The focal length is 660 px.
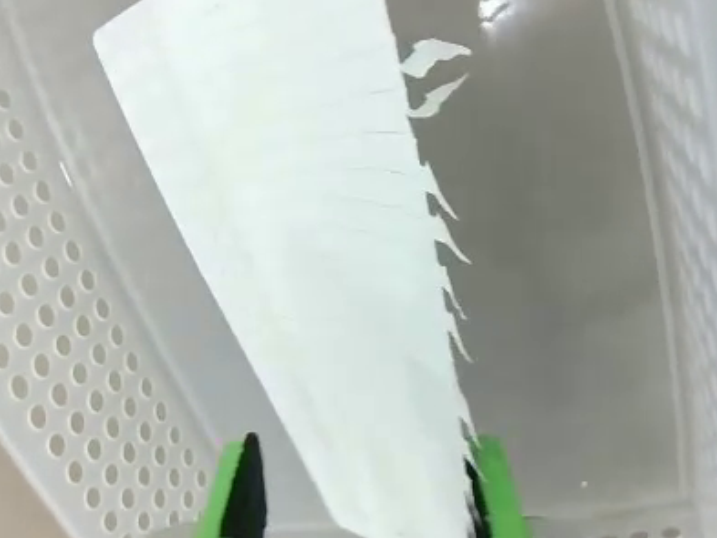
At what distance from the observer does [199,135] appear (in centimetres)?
19.5

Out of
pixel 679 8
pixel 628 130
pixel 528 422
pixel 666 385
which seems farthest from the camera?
pixel 528 422

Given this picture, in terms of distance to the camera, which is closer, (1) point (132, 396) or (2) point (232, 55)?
(2) point (232, 55)

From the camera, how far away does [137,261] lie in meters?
0.23

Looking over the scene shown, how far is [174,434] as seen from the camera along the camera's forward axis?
0.25 meters

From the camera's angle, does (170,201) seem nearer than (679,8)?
No

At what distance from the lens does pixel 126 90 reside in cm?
19.9

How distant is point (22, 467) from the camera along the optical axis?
0.19 m

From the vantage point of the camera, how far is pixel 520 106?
0.17 metres

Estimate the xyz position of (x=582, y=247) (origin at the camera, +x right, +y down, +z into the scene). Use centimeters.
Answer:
(6.4, -0.7, 18.4)

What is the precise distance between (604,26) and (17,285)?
190 millimetres

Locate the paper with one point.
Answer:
(322, 241)

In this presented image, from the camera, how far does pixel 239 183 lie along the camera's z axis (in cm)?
19.4

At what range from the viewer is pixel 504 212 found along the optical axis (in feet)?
0.61

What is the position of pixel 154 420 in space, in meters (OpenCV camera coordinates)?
(-0.079, 0.057, 0.242)

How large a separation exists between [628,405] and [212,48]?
0.564 feet

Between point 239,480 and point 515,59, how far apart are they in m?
0.12

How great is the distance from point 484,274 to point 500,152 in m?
0.04
